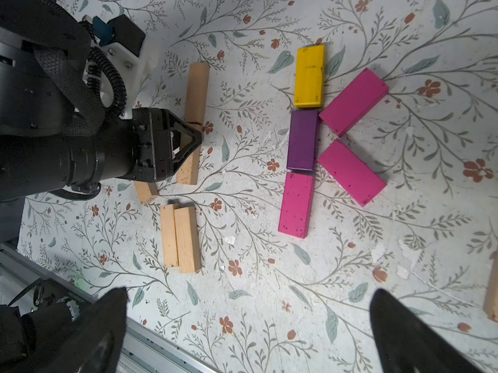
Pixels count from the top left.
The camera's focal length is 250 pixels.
If the robot shifts sideways to the camera's right, does it go toward or away from the magenta block seen at [366, 89]?
A) toward
B) away from
A
If the image is revealed gradually from the bottom up, which of the yellow block seen at [310, 55] or the purple bar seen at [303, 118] appears last?
A) the yellow block
B) the purple bar
A
